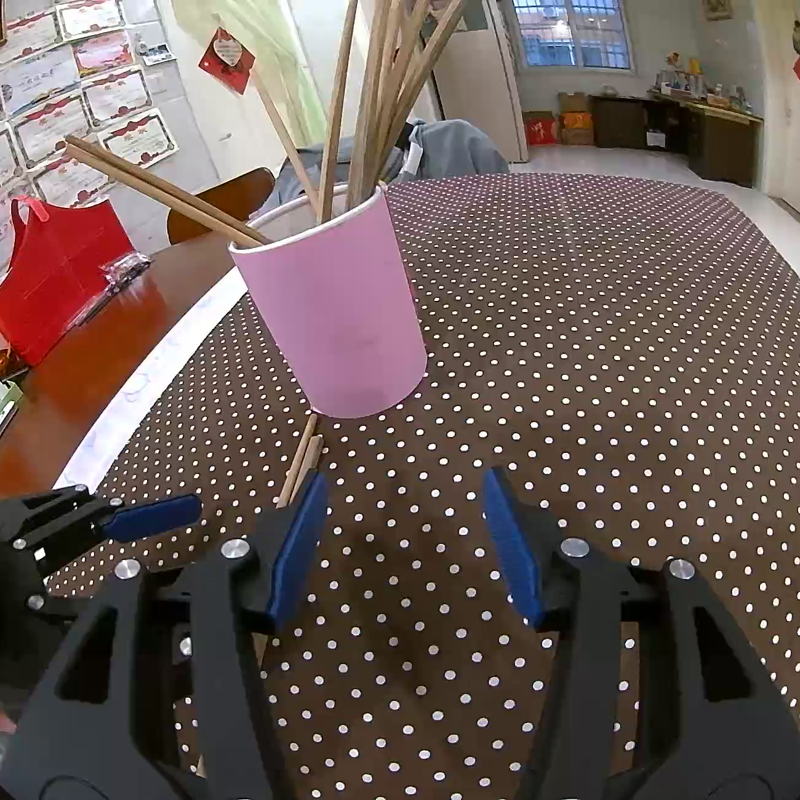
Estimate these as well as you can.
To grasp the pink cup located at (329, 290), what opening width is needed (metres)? That'd be about 0.072m.
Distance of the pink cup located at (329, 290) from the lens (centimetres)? Depth: 15.7cm.
